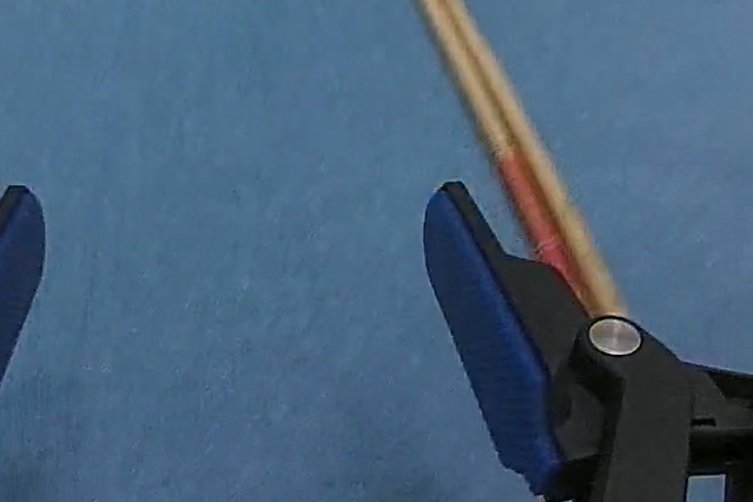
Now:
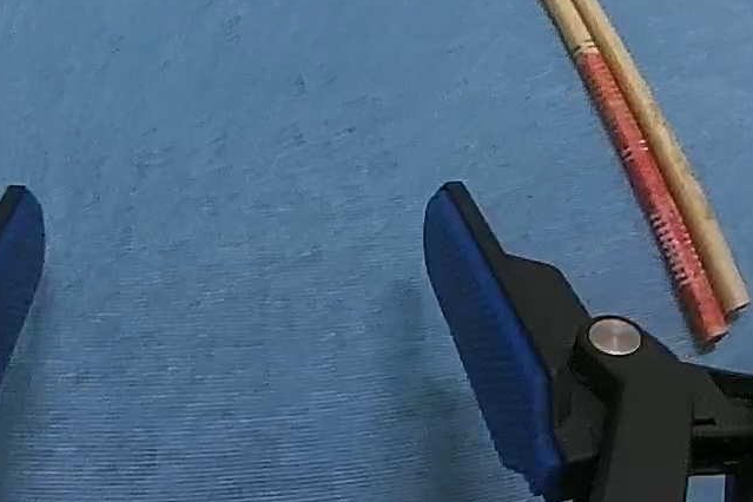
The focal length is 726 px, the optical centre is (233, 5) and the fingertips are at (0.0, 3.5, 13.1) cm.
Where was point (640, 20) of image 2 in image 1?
[567, 117]
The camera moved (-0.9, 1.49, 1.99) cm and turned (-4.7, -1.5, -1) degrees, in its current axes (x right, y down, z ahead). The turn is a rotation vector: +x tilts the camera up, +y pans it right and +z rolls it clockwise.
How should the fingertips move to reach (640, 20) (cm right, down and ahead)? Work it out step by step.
Same point in image 1: (567, 117)
Lens distortion: too large to triangulate
Depth by eye ≈ 18.3 cm
Right of the camera ≈ 11.6 cm
Down from the camera ≈ 0.4 cm
From the fingertips = (right, down, depth) − fingertips = (11.6, 0.4, 18.3) − (0.0, 3.5, 13.1) = (11.6, -3.1, 5.2) cm
Between the fingers? no
